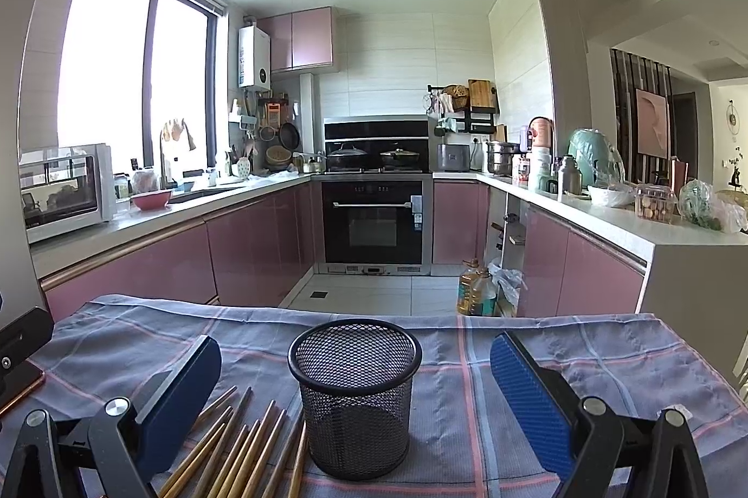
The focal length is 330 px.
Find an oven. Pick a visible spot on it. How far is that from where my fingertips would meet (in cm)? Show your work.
Where the fingertips would meet: at (355, 337), depth ≈ 12.9 cm
Oven: at (377, 219), depth ≈ 246.0 cm
Ahead = object depth - fingertip depth = 246.0 - 12.9 = 233.1 cm
Right of the fingertips ≈ 18.6 cm
Down from the fingertips ≈ -23.0 cm
Straight-line distance = sqrt(ahead^2 + right^2 + down^2) = sqrt(233.1^2 + 18.6^2 + (-23.0)^2) = 235.0 cm
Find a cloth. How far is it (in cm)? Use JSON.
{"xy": [470, 490], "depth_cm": 17.7}
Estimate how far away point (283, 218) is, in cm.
202.0
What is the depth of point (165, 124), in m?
1.383
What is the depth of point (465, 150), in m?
2.356
